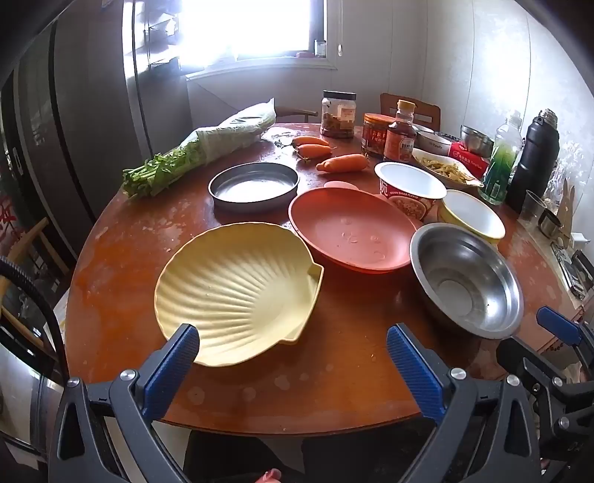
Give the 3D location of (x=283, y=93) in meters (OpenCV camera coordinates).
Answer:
(-0.070, -1.014, 1.124)

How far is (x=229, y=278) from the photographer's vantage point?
211mm

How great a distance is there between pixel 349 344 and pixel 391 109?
4.464ft

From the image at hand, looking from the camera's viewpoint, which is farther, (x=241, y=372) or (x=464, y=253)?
(x=464, y=253)

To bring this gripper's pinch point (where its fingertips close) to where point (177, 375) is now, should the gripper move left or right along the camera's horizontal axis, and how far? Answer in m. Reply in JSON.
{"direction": "left", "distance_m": 0.051}

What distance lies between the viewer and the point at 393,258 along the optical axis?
231mm

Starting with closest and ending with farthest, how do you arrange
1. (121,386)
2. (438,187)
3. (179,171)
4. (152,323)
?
(121,386)
(152,323)
(438,187)
(179,171)

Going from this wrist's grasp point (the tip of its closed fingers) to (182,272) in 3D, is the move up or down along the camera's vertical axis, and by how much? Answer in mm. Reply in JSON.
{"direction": "up", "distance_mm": 22}

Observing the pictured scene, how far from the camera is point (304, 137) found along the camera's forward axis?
463 millimetres

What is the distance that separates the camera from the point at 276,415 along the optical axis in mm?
134

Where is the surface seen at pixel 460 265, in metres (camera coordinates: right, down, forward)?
(0.198, 0.006, 0.219)

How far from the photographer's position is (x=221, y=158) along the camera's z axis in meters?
0.452

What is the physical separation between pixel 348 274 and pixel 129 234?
0.308 m

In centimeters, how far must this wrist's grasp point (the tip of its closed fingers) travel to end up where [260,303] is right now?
7.1

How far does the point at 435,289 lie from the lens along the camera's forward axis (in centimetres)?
20.7

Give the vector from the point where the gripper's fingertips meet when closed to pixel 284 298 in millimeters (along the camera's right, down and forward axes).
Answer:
(-9, -1, 67)

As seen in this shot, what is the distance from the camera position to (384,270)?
191mm

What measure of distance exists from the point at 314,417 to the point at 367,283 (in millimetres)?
135

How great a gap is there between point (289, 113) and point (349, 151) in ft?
3.053

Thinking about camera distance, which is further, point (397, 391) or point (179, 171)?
point (179, 171)

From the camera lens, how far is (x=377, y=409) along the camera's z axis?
134mm

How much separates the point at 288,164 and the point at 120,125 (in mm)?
772

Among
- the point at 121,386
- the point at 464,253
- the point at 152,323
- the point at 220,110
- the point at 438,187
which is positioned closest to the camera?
the point at 121,386

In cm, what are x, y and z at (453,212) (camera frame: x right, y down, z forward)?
(24.4, -7.2, 28.3)

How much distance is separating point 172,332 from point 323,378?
120mm

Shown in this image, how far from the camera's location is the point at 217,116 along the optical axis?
3.818ft

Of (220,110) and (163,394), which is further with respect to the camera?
(220,110)
